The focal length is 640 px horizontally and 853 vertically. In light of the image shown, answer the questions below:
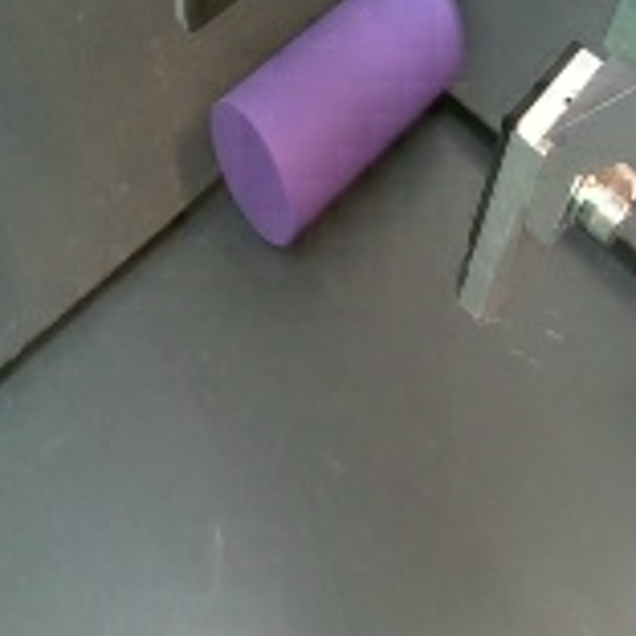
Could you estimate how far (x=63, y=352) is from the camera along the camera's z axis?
0.795 ft

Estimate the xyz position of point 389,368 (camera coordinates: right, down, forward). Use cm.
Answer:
(2.7, 1.4, 24.4)

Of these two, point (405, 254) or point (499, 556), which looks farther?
point (405, 254)

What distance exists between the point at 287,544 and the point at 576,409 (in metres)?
0.112

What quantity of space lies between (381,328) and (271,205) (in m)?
0.056

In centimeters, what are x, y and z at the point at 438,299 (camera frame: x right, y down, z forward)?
(4.8, -0.6, 25.7)

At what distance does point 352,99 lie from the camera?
24.3cm

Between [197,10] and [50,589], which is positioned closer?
[197,10]

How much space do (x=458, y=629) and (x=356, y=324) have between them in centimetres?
8.9

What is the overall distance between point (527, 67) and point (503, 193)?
17.6 cm

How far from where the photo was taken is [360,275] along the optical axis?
0.853ft

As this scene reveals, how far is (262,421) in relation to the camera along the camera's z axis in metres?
0.234

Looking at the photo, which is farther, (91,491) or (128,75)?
(128,75)

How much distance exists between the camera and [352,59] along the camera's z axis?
0.244 m

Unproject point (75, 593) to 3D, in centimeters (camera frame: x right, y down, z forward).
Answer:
(-7.9, 6.7, 20.8)

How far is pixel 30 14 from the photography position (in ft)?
0.724

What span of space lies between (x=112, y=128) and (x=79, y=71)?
0.065 feet

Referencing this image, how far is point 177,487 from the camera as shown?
223mm

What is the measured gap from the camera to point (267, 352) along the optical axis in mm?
245

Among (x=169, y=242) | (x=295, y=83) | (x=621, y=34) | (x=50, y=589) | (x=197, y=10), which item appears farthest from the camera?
(x=169, y=242)

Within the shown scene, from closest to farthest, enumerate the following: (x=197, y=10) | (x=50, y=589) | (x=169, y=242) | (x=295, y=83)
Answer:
(x=197, y=10), (x=50, y=589), (x=295, y=83), (x=169, y=242)

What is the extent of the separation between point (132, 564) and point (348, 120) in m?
0.142

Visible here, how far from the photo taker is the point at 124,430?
0.231 m
